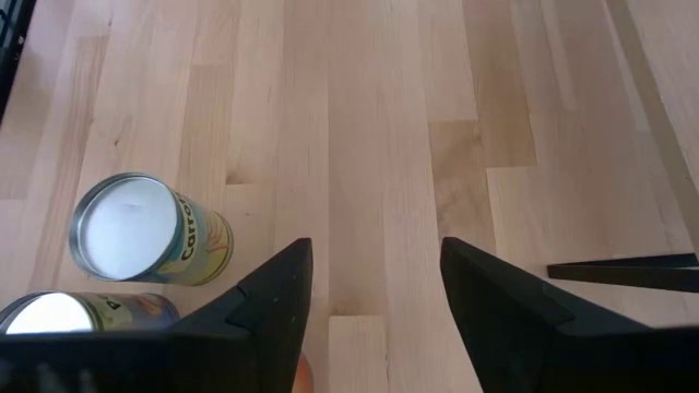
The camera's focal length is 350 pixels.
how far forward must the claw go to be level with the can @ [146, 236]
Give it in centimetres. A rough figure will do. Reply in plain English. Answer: The can @ [146, 236] lies ahead of the gripper tips, along the gripper axis, by 10 cm.
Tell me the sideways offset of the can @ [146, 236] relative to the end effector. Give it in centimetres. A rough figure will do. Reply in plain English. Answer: The side-to-side move that centers the gripper on the can @ [146, 236] is 13 cm to the left.
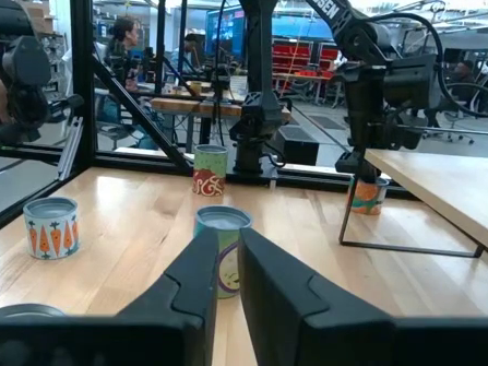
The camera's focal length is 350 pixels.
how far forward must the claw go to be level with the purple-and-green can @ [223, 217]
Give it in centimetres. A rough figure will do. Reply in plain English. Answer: The purple-and-green can @ [223, 217] lies ahead of the gripper tips, along the gripper axis, by 26 cm.
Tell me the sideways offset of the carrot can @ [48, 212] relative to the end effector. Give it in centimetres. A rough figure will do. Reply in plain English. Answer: The side-to-side move that centers the gripper on the carrot can @ [48, 212] is 20 cm to the left.
